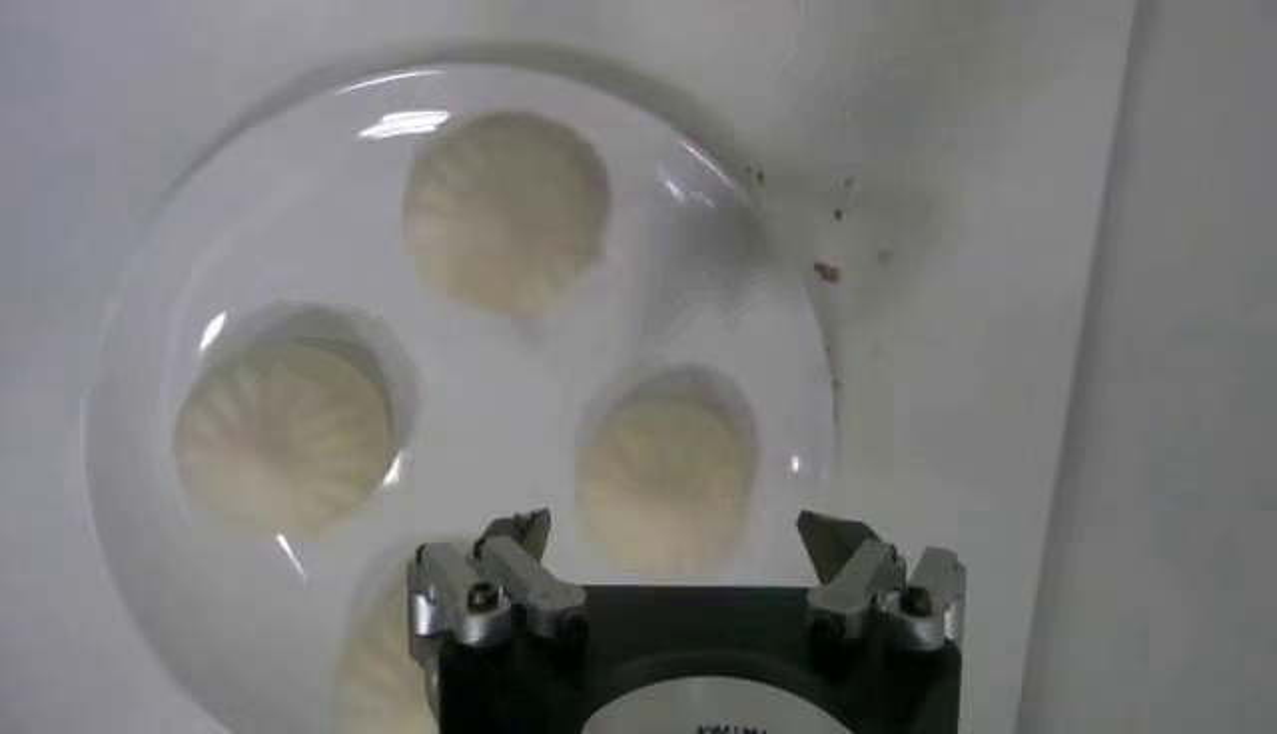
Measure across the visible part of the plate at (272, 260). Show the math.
Real size ≈ 30.9 cm
Edges: (90, 483), (784, 269)
Size in pixels = sqrt((784 - 90)^2 + (483 - 269)^2) = 726 px
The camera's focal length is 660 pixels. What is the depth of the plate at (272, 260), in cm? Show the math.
Distance from the camera = focal length * real size / size in pixels = 660 * 30.9 / 726 = 28.1 cm
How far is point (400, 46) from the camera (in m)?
0.294
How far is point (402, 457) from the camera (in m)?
0.296
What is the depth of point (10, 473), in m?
0.277
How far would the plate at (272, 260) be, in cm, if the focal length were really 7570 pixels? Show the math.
Distance from the camera = focal length * real size / size in pixels = 7570 * 30.9 / 726 = 322.2 cm
